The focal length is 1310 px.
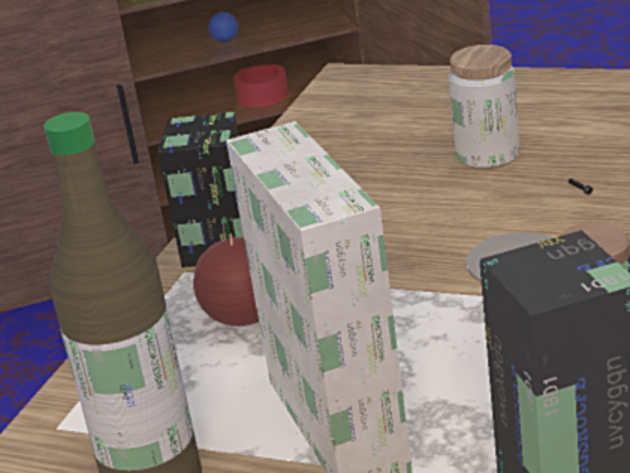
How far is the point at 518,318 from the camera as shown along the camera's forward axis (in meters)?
0.779

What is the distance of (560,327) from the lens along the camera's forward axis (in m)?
0.768

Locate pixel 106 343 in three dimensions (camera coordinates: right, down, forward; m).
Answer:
(-0.142, 0.073, 0.899)

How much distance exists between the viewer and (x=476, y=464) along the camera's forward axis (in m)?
0.970

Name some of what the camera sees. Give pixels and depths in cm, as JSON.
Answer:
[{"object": "bottle", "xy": [117, 336], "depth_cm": 89.7}, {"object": "box", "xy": [323, 304], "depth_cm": 87.8}, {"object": "jar", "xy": [484, 107], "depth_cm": 133.7}]

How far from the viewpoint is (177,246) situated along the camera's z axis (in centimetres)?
126.9

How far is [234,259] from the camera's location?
113.6 cm

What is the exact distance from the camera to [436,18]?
2.211 metres

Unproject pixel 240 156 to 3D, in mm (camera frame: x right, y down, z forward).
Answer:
(-55, -58, 957)

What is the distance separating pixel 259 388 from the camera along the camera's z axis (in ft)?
3.574

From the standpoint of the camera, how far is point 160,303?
36.16 inches
